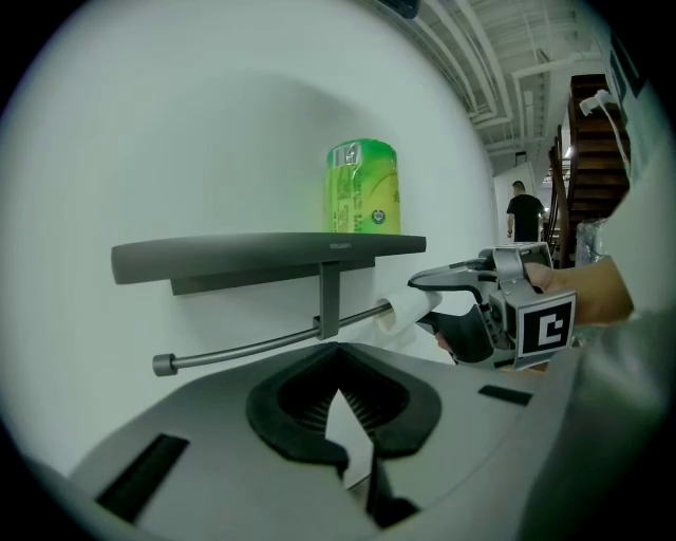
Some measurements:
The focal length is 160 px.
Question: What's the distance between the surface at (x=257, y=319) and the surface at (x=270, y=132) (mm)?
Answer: About 229 millimetres, straight-line.

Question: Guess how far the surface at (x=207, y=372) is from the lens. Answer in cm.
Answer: It's roughly 13.9 centimetres from the lens.

